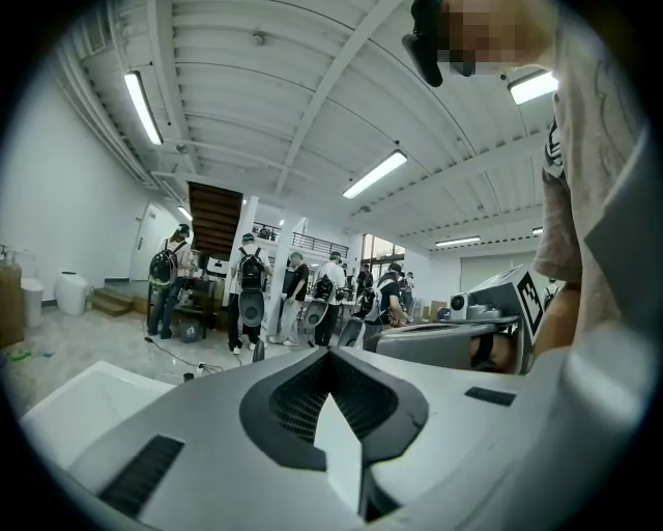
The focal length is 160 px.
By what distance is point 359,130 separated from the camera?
1.47 meters

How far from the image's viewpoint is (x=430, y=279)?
5315mm

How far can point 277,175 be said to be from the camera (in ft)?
8.21

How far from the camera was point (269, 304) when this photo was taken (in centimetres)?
267.4

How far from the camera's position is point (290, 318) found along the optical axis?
2.43m

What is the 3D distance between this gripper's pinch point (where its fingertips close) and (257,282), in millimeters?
1917

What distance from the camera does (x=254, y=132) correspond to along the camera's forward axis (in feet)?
5.13

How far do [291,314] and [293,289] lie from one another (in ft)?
1.35

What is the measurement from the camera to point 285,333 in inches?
94.14

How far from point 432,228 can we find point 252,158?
4.26m

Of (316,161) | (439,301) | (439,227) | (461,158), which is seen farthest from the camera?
(439,301)

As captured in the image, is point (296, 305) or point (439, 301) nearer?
point (296, 305)

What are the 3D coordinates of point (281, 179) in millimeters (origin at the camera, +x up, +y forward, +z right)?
(1437, 2375, -852)

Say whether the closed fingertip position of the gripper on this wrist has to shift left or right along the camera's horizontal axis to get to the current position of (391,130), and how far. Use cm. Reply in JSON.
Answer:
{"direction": "right", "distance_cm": 66.3}

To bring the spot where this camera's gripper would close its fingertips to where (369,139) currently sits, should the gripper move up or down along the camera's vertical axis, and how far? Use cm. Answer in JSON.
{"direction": "up", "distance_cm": 158.8}

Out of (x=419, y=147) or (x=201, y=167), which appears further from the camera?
(x=201, y=167)

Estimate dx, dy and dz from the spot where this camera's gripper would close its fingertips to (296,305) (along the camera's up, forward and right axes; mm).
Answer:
(-606, 2363, -580)

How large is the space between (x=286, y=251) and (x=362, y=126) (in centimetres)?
235.4

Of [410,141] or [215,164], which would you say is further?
[215,164]

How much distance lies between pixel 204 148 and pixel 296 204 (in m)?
1.98

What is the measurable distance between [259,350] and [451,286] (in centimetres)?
612.4

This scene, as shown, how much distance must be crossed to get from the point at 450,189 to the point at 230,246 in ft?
17.23

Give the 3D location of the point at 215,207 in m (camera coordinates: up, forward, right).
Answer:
(1.325, 3.012, -2.679)

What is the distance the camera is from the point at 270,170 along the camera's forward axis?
237.4cm

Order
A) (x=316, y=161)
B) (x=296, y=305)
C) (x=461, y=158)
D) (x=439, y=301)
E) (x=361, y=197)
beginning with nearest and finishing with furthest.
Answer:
(x=461, y=158), (x=316, y=161), (x=296, y=305), (x=361, y=197), (x=439, y=301)

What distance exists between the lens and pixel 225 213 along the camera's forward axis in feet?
10.34

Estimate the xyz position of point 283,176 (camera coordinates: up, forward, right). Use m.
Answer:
(1.451, 2.304, -0.796)
